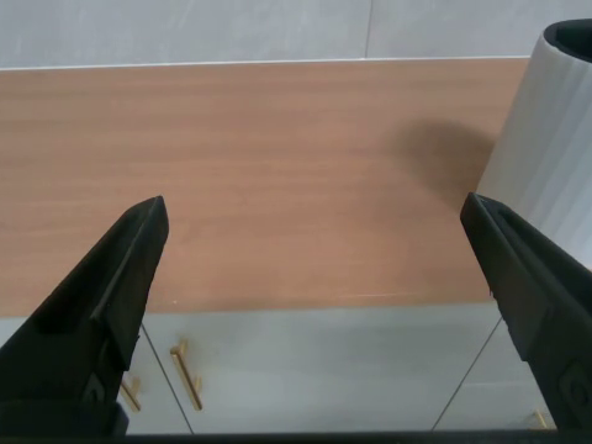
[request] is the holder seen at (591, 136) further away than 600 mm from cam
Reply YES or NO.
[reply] NO
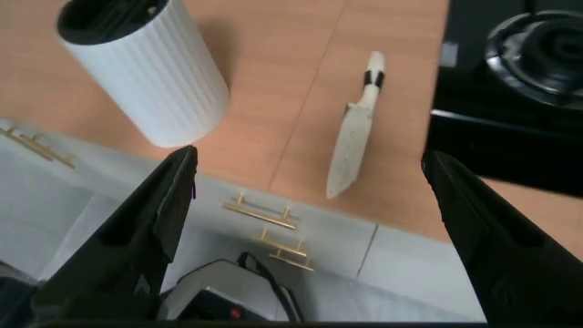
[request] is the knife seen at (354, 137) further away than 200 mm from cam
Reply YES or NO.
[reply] YES
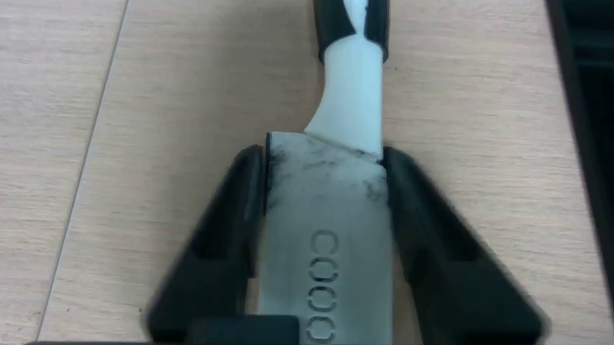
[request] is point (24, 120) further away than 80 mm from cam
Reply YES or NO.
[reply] YES
